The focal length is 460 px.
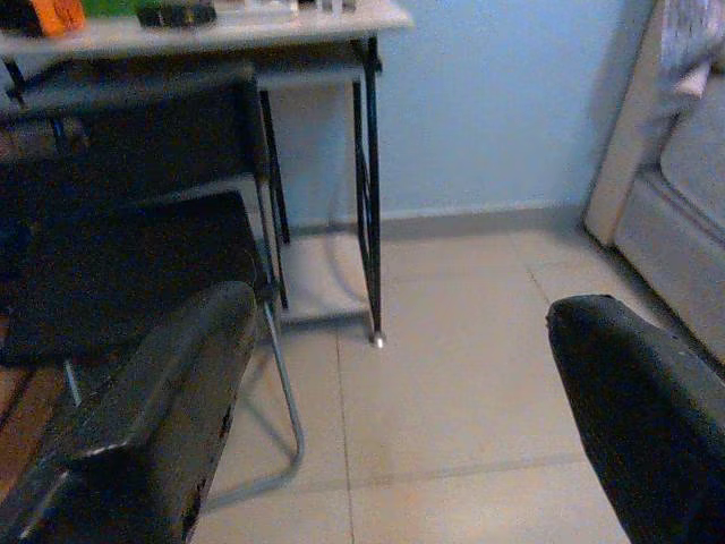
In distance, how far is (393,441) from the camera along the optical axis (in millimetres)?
922

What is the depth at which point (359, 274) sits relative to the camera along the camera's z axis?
1.220 metres

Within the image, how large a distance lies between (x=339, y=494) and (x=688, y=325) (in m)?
0.866

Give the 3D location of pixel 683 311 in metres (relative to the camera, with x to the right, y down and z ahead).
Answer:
(0.731, 0.092, 1.061)

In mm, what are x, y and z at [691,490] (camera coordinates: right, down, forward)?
(42, 29, 60)

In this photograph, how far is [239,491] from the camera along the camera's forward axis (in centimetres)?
86.1

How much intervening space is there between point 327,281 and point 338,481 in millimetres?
500

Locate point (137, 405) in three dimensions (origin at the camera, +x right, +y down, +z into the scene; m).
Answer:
(-0.030, 0.018, 0.061)

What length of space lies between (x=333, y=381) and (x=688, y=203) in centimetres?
89.7

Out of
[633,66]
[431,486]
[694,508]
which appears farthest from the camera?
[633,66]

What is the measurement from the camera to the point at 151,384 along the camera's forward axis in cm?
6.4

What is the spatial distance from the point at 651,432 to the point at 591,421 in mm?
18

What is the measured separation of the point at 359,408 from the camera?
3.225 ft

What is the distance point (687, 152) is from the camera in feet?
3.375

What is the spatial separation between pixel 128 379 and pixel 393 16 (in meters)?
0.763

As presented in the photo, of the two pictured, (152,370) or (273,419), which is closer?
(152,370)

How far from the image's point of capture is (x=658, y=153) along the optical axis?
1.140 m

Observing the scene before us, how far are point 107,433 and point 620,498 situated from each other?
7.9 centimetres

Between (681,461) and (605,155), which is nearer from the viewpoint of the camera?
(681,461)

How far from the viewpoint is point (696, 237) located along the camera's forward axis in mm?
1008

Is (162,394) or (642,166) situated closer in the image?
(162,394)

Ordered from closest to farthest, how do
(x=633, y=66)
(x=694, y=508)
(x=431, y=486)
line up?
(x=694, y=508) → (x=431, y=486) → (x=633, y=66)

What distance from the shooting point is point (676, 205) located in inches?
41.75
